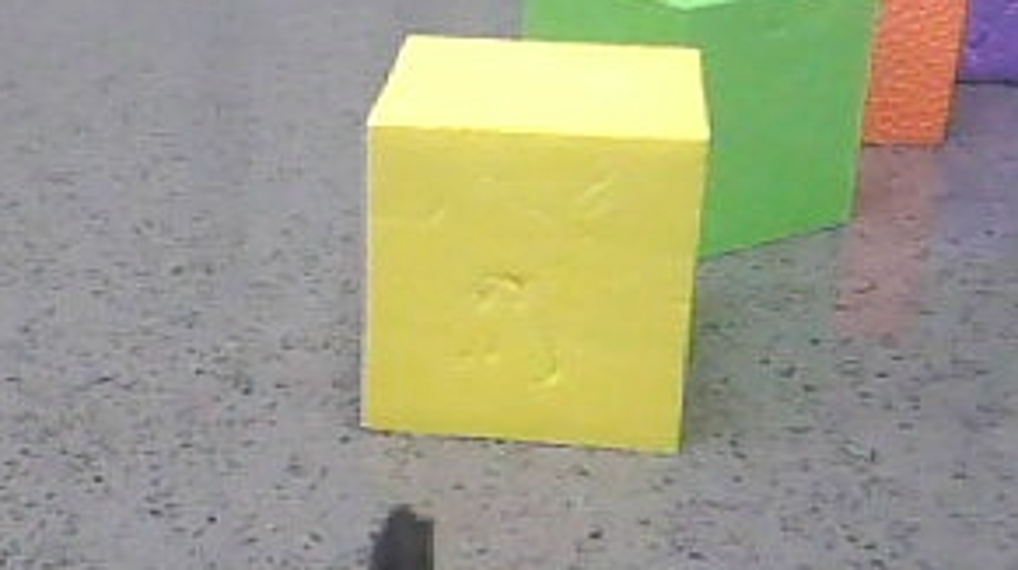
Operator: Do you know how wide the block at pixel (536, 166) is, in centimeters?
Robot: The block at pixel (536, 166): about 5.8 centimeters.
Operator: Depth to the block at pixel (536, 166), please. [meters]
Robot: It's roughly 0.301 meters from the lens.
